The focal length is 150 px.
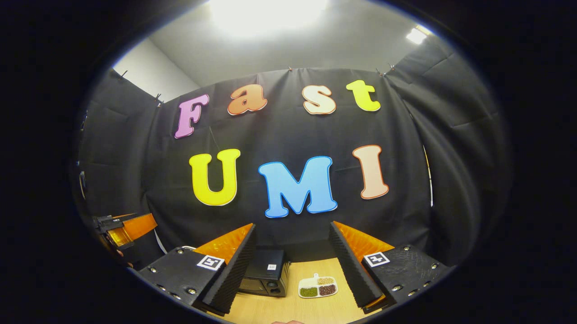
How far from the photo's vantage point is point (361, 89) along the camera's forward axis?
73.0 cm

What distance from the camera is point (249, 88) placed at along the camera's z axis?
0.767 metres

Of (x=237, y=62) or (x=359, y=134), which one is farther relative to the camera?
(x=237, y=62)

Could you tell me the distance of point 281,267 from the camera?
1.304 ft

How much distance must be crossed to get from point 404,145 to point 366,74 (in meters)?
0.680

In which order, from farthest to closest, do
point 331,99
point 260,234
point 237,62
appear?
point 237,62
point 331,99
point 260,234

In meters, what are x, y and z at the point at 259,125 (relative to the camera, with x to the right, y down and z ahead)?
(-0.152, -0.228, 0.705)

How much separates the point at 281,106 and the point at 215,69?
6.517 feet

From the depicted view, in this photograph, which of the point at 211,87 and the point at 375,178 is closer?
the point at 375,178

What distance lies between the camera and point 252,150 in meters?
0.687

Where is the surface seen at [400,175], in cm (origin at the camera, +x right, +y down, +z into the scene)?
(60.6, 6.5, 61.5)

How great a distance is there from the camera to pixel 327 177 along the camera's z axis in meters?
0.651

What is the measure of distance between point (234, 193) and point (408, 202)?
3.063 feet

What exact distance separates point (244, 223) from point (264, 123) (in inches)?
22.95

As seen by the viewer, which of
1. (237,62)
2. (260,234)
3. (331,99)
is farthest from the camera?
(237,62)

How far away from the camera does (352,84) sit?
741 millimetres

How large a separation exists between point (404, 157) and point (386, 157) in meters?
0.118

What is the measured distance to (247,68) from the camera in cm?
164.5

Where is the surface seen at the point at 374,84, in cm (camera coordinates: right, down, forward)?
(60.1, -64.8, 73.6)

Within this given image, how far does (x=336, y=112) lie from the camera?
0.710m

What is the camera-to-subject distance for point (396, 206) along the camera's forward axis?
1.953 feet

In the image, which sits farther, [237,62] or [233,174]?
[237,62]

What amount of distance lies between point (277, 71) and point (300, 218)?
3.439 ft
